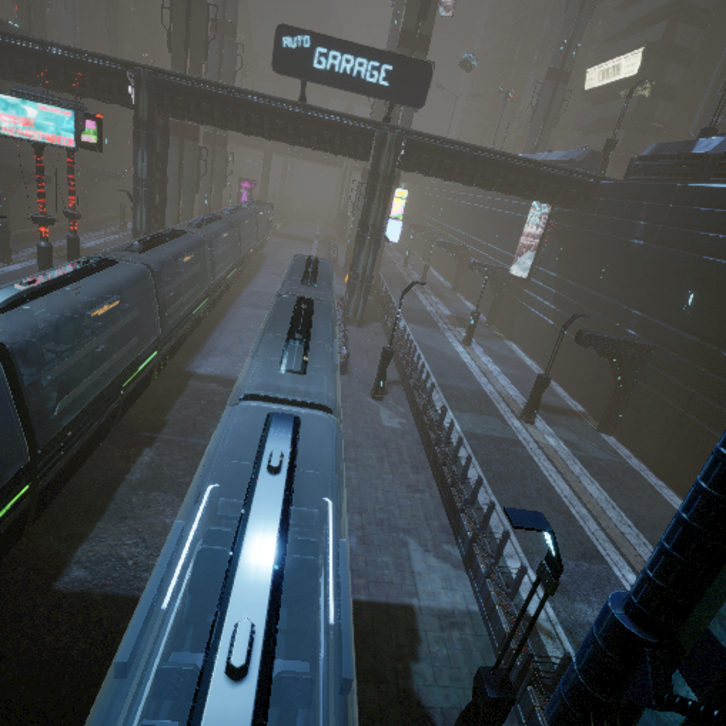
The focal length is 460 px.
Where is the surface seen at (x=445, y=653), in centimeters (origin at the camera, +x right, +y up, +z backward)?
(184, -645, -1000)

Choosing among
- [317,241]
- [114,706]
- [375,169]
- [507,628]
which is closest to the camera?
[114,706]

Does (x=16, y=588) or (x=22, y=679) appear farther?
(x=16, y=588)

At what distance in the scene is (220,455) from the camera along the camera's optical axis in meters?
9.07

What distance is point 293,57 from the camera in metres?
22.4

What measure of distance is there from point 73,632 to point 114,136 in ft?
179

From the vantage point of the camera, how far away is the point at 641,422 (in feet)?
70.6

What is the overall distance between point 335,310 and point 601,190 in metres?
17.8

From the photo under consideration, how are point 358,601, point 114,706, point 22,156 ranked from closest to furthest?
point 114,706
point 358,601
point 22,156

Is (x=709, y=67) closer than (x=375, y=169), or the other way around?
(x=375, y=169)

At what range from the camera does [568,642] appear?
432 inches

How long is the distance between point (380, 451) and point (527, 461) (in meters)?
6.36

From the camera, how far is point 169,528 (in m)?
13.0

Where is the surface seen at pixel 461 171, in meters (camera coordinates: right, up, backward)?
(5.86, 11.35, -27.43)

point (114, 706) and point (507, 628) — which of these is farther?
point (507, 628)

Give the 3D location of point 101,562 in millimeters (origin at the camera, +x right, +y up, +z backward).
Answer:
(-6684, -5120, -11542)

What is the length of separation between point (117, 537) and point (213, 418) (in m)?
6.94

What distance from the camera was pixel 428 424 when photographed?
18.0 metres

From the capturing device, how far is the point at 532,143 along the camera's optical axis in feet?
151

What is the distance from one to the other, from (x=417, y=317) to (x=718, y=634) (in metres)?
33.9

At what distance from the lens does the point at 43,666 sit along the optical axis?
907cm

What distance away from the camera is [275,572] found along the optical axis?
4.73 meters

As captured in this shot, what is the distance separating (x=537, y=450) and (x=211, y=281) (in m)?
18.9
